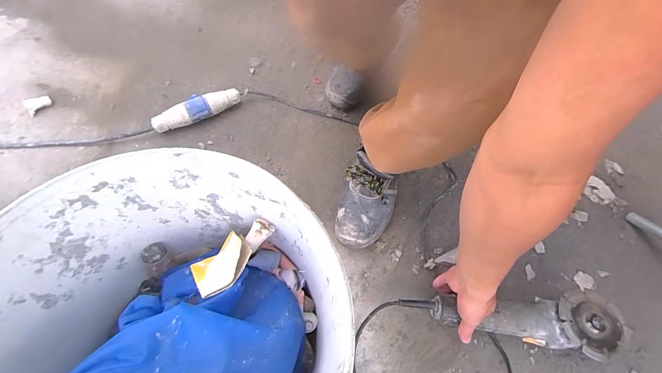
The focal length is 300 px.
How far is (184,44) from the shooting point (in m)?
0.81

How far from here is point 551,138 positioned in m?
0.21

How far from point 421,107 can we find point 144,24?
0.85 meters

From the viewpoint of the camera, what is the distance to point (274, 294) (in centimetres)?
36.6

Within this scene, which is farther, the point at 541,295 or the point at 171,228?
the point at 541,295

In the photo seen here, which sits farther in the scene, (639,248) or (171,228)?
(639,248)

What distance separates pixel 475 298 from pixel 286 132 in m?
0.52

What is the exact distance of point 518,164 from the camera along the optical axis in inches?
9.68

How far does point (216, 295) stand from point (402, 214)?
42.6cm

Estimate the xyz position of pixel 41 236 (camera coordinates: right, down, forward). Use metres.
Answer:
(-0.256, 0.044, 0.267)

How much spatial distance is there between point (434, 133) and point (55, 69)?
0.88 meters

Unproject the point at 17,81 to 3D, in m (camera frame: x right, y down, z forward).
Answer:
(-0.756, -0.252, 0.731)

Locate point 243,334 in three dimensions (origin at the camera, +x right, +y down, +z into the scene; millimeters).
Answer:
(-83, 139, 285)

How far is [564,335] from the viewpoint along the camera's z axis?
47.6 cm

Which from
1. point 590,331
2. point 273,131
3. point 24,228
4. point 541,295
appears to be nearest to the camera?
point 24,228

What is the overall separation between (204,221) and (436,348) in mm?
439

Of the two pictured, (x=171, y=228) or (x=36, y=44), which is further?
(x=36, y=44)

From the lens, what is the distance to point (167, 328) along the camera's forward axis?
0.880 feet

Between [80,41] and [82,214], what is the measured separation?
2.480 feet

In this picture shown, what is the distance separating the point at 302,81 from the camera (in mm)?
795

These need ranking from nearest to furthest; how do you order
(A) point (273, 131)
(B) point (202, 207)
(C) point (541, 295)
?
(B) point (202, 207), (C) point (541, 295), (A) point (273, 131)

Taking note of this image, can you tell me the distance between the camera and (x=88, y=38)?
0.79 meters

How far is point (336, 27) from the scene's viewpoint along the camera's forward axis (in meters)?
0.41
